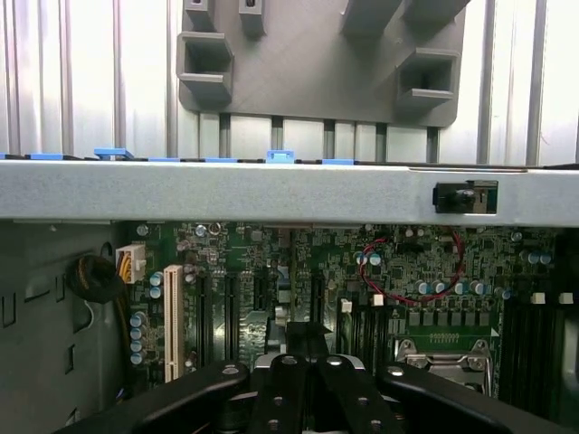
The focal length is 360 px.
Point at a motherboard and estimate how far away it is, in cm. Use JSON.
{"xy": [417, 297], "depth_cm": 26.0}
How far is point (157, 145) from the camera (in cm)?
27.1
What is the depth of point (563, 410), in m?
0.265
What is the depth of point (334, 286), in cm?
25.8
